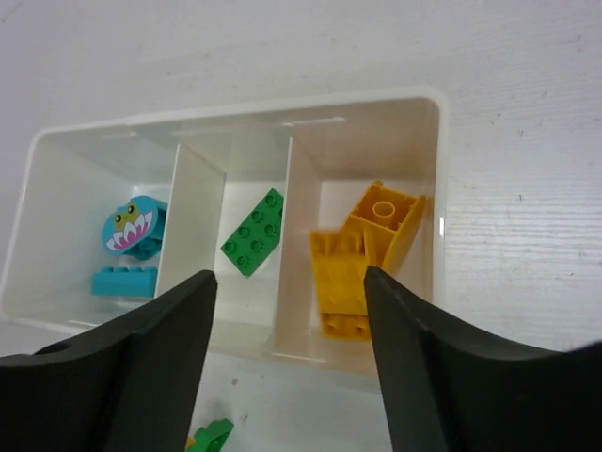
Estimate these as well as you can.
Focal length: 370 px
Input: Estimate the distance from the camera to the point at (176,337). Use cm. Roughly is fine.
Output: 10 cm
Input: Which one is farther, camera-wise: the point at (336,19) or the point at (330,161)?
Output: the point at (336,19)
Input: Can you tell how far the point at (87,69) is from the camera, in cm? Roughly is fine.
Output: 42 cm
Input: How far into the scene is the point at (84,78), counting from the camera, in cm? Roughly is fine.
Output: 42 cm
